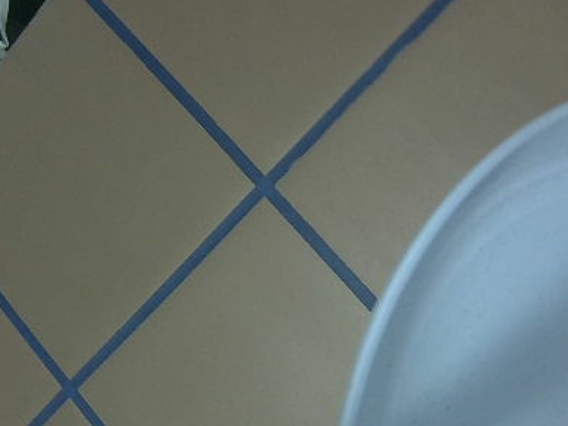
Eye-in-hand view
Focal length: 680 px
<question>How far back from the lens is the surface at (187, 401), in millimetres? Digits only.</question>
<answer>507</answer>
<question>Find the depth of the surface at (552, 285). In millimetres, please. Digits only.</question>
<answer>182</answer>
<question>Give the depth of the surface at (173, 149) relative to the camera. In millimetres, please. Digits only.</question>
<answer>508</answer>
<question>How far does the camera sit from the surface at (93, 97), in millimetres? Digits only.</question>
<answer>531</answer>
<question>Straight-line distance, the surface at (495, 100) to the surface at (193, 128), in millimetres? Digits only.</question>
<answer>211</answer>
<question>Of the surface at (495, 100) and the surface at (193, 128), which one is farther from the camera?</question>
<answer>surface at (193, 128)</answer>
